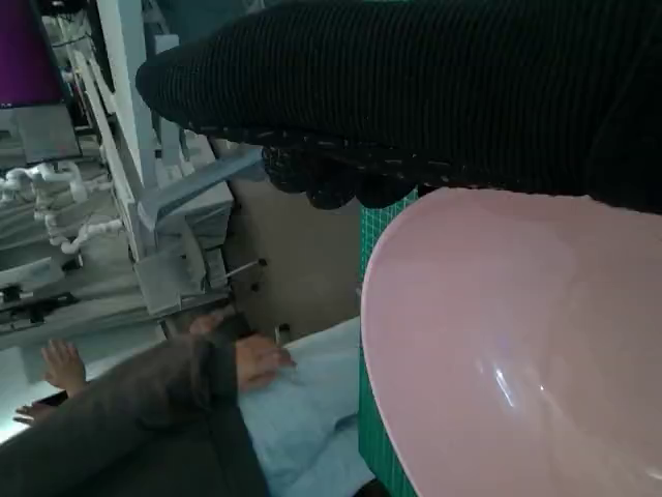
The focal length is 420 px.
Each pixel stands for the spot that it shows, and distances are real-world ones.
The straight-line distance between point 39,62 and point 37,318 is 3.21 m.
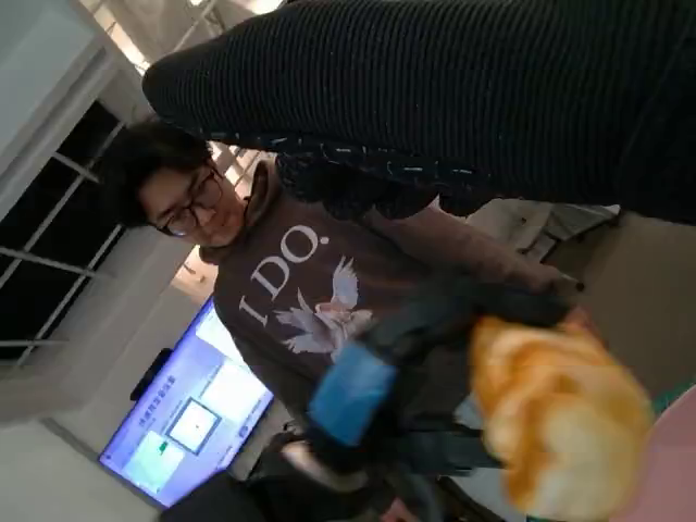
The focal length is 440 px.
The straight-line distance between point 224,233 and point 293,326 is 0.18 m.
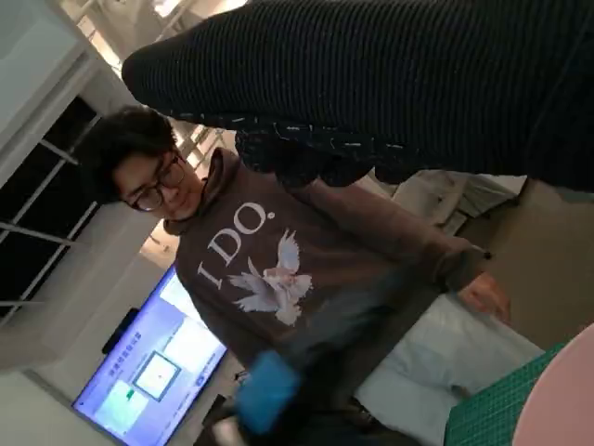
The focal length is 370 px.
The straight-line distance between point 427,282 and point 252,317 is 0.31 m.
